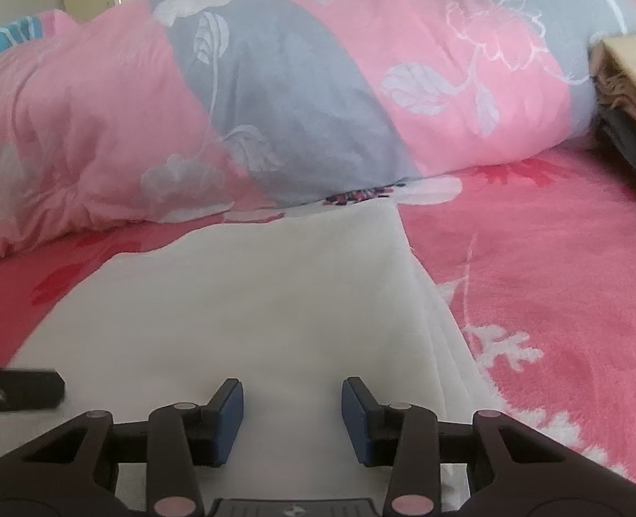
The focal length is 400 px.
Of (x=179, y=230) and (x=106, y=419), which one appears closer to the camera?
(x=106, y=419)

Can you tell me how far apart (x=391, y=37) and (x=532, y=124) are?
16.1cm

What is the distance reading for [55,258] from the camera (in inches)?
14.88

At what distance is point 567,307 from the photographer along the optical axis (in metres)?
0.20

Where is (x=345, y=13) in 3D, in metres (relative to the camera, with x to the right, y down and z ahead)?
(0.028, -0.226, 0.326)

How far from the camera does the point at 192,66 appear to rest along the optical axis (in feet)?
1.00

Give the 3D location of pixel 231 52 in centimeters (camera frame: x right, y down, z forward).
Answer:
(-6.9, -17.2, 30.1)

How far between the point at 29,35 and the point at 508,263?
2.192 ft

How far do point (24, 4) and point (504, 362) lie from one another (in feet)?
7.81

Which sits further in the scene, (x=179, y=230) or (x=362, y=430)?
(x=179, y=230)

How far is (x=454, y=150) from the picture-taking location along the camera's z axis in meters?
0.36

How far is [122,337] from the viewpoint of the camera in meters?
0.18

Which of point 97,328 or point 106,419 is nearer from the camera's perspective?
point 106,419

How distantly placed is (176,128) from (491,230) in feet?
0.90

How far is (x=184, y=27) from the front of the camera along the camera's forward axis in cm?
30.4

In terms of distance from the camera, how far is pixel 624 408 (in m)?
0.14

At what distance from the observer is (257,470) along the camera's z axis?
0.11 m
